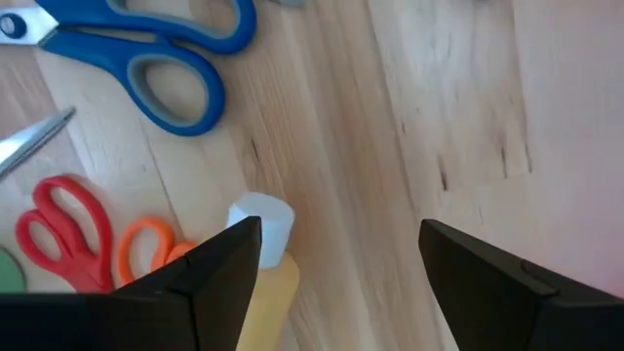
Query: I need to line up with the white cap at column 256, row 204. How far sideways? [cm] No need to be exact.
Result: The side-to-side move that centers the gripper on the white cap at column 256, row 204 is 3 cm left.
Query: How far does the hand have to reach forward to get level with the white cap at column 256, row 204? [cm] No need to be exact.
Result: The approach depth from the fingertips to the white cap at column 256, row 204 is about 3 cm.
